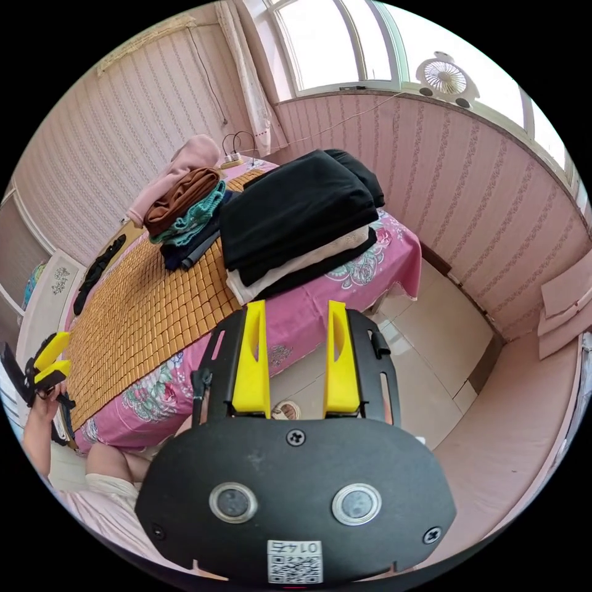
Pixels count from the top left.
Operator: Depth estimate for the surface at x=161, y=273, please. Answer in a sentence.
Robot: Measured from the camera, the surface at x=161, y=273 is 0.613 meters away.
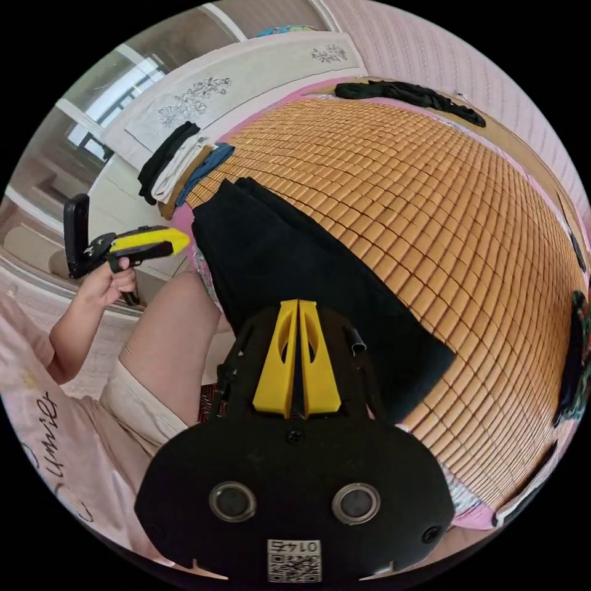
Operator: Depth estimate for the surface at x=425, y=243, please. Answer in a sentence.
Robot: Measured from the camera, the surface at x=425, y=243 is 0.257 meters away.
